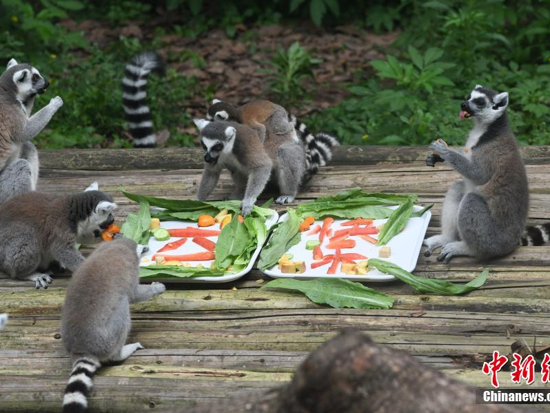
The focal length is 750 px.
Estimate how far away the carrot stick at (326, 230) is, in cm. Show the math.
Opposite edges: (329, 217), (320, 242)
Physical size ≈ 19.0 cm
Apparent size = √((329 − 320)² + (242 − 217)²) = 27 px
Distance from the camera = focal length × physical size / apparent size = 750 × 19.0 / 27 = 527.8 cm
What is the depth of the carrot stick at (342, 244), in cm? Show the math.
Opposite edges: (326, 246), (355, 244)
Physical size ≈ 19.5 cm
Apparent size = √((355 − 326)² + (246 − 244)²) = 29 px
Distance from the camera = focal length × physical size / apparent size = 750 × 19.5 / 29 = 504.3 cm
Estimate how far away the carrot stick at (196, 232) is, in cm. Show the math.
Opposite edges: (168, 232), (220, 232)
Physical size ≈ 36.3 cm
Apparent size = 220 − 168 = 52 px
Distance from the camera = focal length × physical size / apparent size = 750 × 36.3 / 52 = 523.6 cm
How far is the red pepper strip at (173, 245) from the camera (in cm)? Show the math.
Opposite edges: (157, 251), (185, 241)
Physical size ≈ 20.5 cm
Apparent size = √((185 − 157)² + (251 − 241)²) = 30 px
Distance from the camera = focal length × physical size / apparent size = 750 × 20.5 / 30 = 512.5 cm
